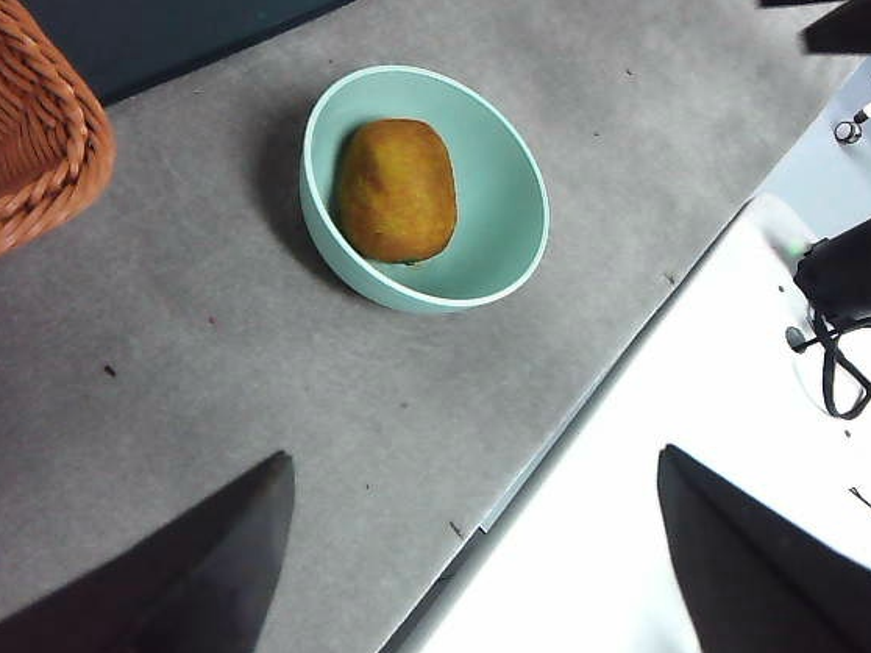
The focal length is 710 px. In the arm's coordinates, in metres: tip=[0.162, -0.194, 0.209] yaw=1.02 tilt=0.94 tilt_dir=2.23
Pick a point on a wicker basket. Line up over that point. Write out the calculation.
Wicker basket: pixel (41, 149)
Spot straight below the gripper: (269, 588)
Error right in the image ≈ -0.106 m
Error up in the image ≈ 0.129 m
Image right, in the arm's axes = (cos(yaw), sin(yaw)) = (cos(1.02), sin(1.02)) = (0.523, 0.852)
Image up, in the arm's axes = (-sin(yaw), cos(yaw)) = (-0.852, 0.523)
Move = error right * image right + error up * image up = -0.106 * (0.523, 0.852) + 0.129 * (-0.852, 0.523) = (-0.165, -0.023) m
Target = tip + move = (0.162, -0.194) + (-0.165, -0.023) = (-0.003, -0.217) m
Distance to move = sqrt((-0.165)^2 + (-0.023)^2) = 0.167 m
Already lined up (within 0.02 m)? 0.167 >= 0.02, so no
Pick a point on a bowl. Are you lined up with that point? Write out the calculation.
Bowl: pixel (495, 249)
Spot straight below the gripper: (269, 588)
Error right in the image ≈ 0.083 m
Error up in the image ≈ 0.157 m
Image right, in the arm's axes = (cos(yaw), sin(yaw)) = (cos(1.02), sin(1.02)) = (0.523, 0.852)
Image up, in the arm's axes = (-sin(yaw), cos(yaw)) = (-0.852, 0.523)
Move = error right * image right + error up * image up = 0.083 * (0.523, 0.852) + 0.157 * (-0.852, 0.523) = (-0.090, 0.153) m
Target = tip + move = (0.162, -0.194) + (-0.090, 0.153) = (0.072, -0.041) m
Distance to move = sqrt((-0.090)^2 + 0.153^2) = 0.178 m
Lined up (within 0.02 m)? 0.178 >= 0.02, so no
